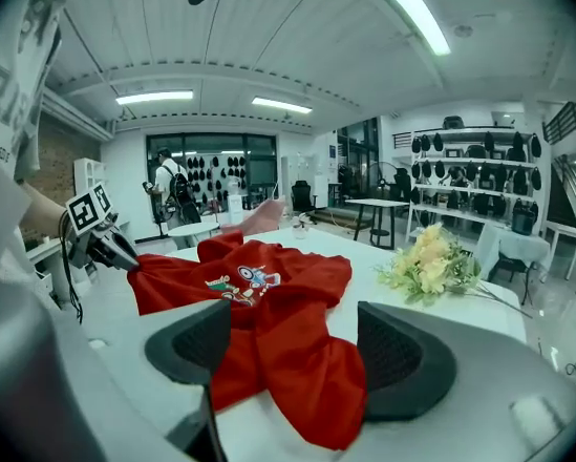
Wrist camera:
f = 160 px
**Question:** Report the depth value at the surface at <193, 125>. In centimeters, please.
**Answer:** 301.9 centimeters

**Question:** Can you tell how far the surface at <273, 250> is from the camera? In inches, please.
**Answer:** 16.9 inches

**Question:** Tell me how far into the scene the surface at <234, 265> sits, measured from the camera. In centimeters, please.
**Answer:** 33.2 centimeters

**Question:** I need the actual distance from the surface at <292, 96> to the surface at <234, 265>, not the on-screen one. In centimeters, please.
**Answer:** 342.2 centimeters

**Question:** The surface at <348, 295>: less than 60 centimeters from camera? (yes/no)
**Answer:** Yes

